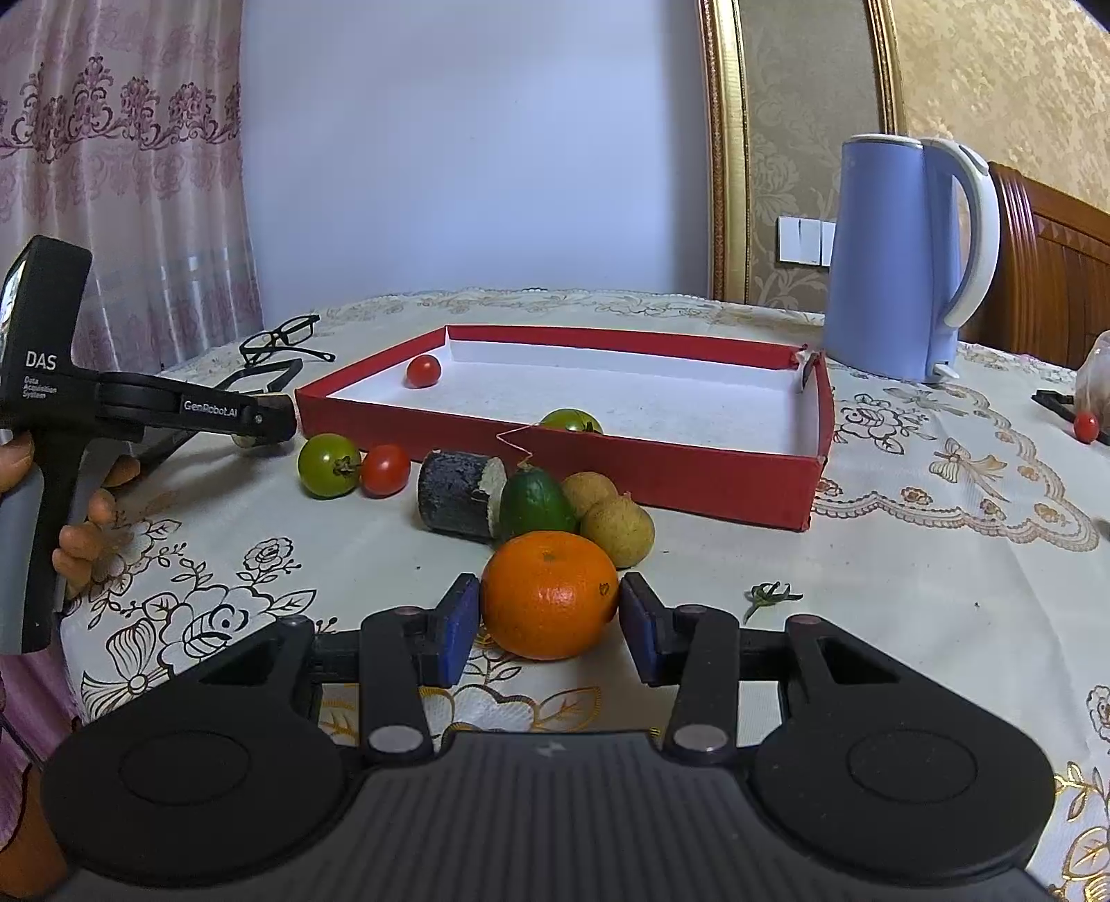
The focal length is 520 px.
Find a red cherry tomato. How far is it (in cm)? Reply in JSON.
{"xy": [425, 370], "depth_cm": 39.7}
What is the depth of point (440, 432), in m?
0.266
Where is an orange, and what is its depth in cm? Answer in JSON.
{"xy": [549, 587], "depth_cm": 13.0}
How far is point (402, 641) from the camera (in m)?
0.082
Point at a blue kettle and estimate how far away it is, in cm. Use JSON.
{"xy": [900, 295], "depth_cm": 36.8}
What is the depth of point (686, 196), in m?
0.952
